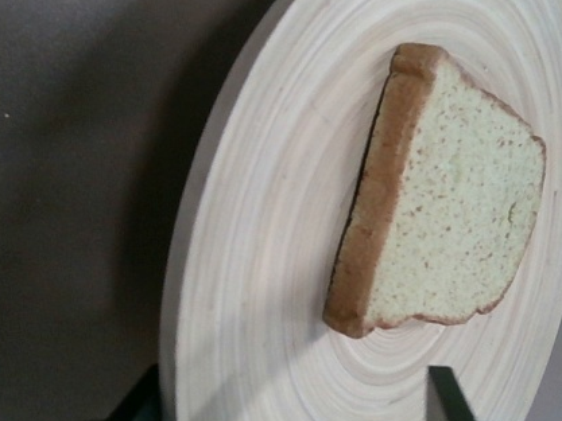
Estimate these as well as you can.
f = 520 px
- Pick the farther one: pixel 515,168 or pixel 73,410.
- Pixel 515,168.
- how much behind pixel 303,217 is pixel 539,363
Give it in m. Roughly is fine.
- 0.15 meters.
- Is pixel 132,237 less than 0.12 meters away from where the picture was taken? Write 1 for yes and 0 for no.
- 0
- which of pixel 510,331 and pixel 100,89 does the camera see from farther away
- Pixel 510,331.
